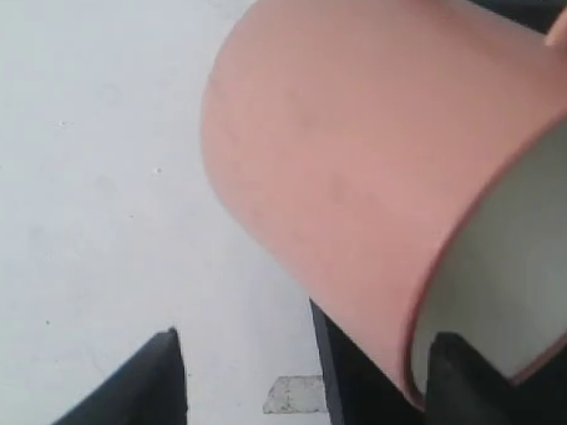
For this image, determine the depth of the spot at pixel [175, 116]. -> 45.6 centimeters, roughly.
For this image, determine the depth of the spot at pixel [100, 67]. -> 47.2 centimeters, roughly.
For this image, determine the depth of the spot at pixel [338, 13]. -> 13.4 centimeters, roughly.
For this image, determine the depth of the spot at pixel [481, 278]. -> 16.4 centimeters, roughly.
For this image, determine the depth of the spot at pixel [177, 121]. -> 45.3 centimeters, roughly.
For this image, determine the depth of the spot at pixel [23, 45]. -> 47.3 centimeters, roughly.
